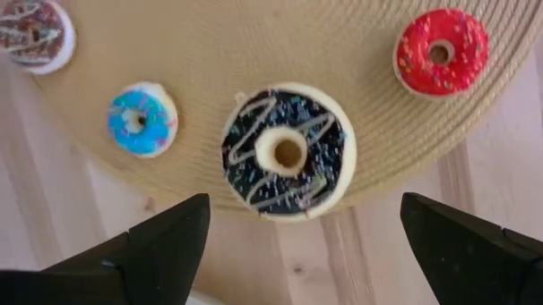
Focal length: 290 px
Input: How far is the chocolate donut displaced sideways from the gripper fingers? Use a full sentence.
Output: Laterally, the chocolate donut lies away from the gripper tips by 0.010 m left.
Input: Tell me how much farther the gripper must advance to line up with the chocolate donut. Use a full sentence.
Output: The remaining forward travel before the fingers are even with the chocolate donut is 0.070 m.
